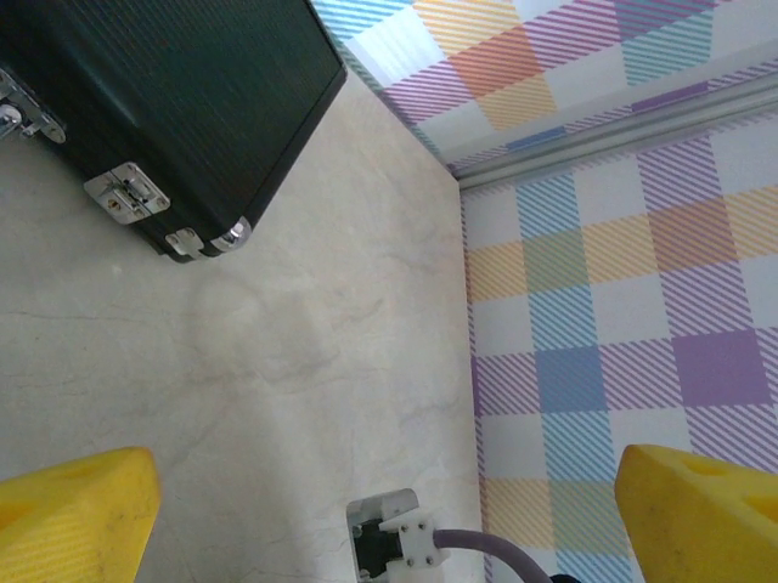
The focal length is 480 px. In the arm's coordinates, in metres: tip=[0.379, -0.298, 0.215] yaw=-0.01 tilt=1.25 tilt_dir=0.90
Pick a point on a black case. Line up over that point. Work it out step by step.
Black case: at (207, 94)
Where the gripper would land: left of the image
Offset right in the image ≈ 0.029 m
Offset up in the image ≈ 0.180 m
Image right, in the arm's axes = (cos(yaw), sin(yaw)) = (cos(-0.01), sin(-0.01)) = (1.000, -0.010)
Image up, in the arm's axes = (-sin(yaw), cos(yaw)) = (0.010, 1.000)
Move = offset right * image right + offset up * image up = 0.029 * (1.000, -0.010) + 0.180 * (0.010, 1.000) = (0.031, 0.180) m
Target = tip + move = (0.379, -0.298) + (0.031, 0.180) = (0.410, -0.118) m
Distance to move = sqrt(0.031^2 + 0.180^2) = 0.183 m
Lined up before moving (within 0.02 m)? 0.183 >= 0.02, so no
